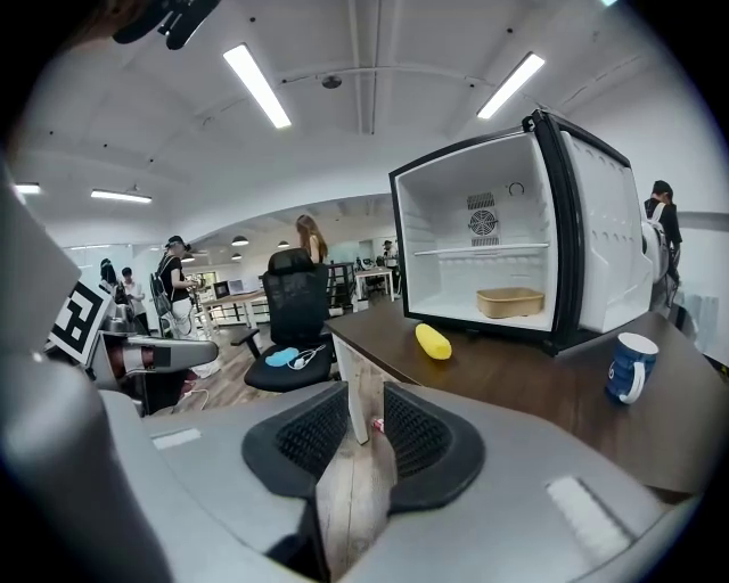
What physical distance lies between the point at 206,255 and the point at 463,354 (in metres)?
6.11

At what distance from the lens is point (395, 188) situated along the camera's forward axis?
0.48 metres

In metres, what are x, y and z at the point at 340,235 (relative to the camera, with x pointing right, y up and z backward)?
(-0.741, 1.622, -4.799)

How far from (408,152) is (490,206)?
127.31 inches

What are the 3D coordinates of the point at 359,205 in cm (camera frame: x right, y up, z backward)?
(-17.9, 240.4, -453.0)

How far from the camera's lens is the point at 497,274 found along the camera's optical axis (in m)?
0.49

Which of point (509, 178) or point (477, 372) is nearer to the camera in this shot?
point (477, 372)

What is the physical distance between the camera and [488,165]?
35.1 cm

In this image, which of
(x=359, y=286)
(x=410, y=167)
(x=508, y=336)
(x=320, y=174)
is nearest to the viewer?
(x=508, y=336)

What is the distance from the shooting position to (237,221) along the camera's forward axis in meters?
2.72

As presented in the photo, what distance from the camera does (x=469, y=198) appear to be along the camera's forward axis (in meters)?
0.50

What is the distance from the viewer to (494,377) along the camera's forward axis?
9.74 inches

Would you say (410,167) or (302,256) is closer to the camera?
(410,167)

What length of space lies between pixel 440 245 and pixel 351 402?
2.705 feet

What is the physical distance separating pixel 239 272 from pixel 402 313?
17.208 ft

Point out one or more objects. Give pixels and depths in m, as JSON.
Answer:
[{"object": "corn", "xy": [433, 342], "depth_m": 0.338}]

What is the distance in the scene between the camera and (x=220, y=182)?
2.46 metres

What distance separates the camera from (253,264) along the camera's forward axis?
4.32m
